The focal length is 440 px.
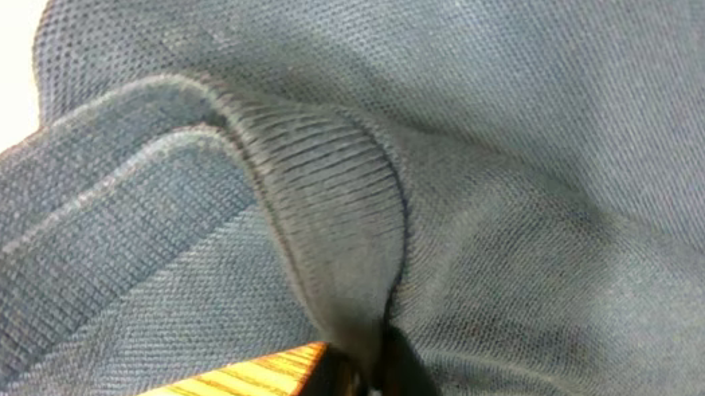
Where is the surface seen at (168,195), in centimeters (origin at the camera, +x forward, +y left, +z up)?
(8.2, 3.4, 0.1)

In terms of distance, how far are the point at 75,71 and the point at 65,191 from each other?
20 millimetres

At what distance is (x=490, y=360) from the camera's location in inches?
4.14

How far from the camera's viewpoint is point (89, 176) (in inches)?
3.06

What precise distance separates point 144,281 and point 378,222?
0.046 meters

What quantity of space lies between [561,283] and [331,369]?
0.199ft

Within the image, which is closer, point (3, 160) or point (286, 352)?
point (3, 160)

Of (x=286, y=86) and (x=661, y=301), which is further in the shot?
(x=661, y=301)

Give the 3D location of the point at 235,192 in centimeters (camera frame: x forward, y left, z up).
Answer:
(8.5, 2.2, 0.1)

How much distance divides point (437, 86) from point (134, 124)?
0.056 meters

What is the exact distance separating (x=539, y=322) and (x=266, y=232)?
0.069 meters

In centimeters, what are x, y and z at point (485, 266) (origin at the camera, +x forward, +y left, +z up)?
(9.7, -3.0, -1.5)

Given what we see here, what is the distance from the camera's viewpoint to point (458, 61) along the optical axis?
0.084 m

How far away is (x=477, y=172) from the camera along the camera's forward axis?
9.0 cm

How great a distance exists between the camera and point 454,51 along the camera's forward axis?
83 mm

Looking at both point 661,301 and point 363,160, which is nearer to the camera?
point 363,160

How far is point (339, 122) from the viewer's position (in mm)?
80

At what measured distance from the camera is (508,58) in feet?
0.278

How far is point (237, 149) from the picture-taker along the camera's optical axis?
0.077 metres

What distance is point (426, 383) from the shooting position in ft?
0.225
